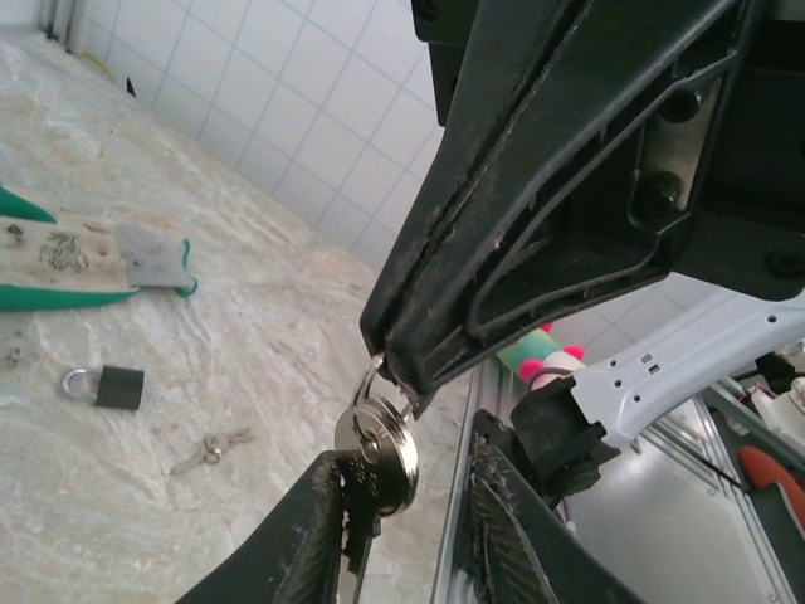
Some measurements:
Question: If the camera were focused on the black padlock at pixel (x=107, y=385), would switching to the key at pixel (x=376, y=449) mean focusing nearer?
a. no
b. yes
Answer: b. yes

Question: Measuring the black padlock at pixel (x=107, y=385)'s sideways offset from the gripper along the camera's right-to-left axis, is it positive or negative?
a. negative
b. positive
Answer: b. positive

